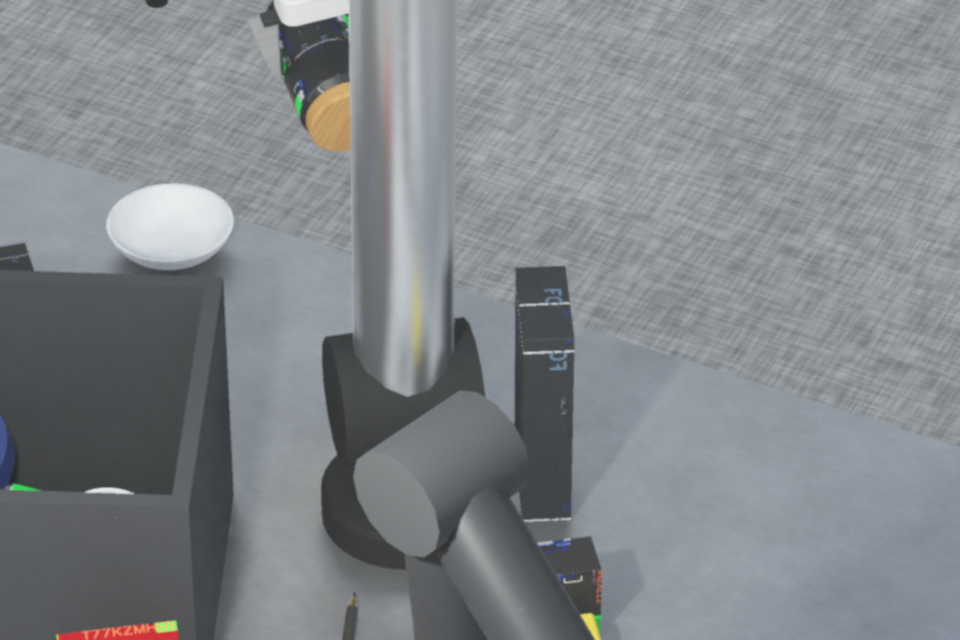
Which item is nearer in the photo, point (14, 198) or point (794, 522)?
point (794, 522)

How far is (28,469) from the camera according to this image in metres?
3.301

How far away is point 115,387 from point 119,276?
0.103 meters

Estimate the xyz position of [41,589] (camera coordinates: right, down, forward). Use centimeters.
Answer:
(-31.5, 19.4, 304.2)

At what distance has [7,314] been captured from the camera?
10.505ft

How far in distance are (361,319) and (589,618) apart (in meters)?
0.280

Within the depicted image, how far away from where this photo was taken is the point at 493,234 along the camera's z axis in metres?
4.862

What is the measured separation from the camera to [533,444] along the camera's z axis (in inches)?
127.90

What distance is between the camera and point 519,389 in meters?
3.261

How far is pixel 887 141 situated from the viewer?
16.402 ft

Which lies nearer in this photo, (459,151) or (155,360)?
(155,360)

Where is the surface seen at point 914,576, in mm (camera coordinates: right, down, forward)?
(334, 197, 3253)

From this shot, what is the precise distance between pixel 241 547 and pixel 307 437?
138mm

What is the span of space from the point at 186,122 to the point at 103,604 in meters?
2.029

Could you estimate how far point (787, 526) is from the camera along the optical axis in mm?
3297

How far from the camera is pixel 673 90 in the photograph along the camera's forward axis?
507.7cm

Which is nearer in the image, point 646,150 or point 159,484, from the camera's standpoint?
point 159,484
